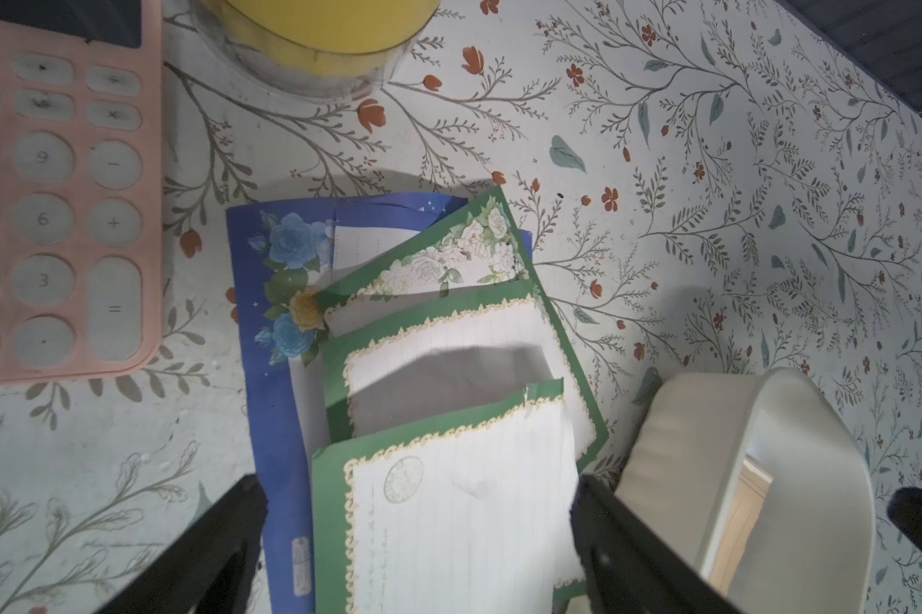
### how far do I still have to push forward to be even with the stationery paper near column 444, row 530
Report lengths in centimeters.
roughly 4.1 centimeters

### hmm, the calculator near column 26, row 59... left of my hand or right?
left

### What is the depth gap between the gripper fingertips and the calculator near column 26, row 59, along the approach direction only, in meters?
roughly 0.079 meters

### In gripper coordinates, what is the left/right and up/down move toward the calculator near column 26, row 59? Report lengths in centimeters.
left 13.0 centimeters, up 9.5 centimeters

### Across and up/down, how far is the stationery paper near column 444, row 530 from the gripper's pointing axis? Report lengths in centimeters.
right 1.3 centimeters, down 8.2 centimeters

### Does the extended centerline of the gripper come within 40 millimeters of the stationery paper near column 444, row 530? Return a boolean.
false

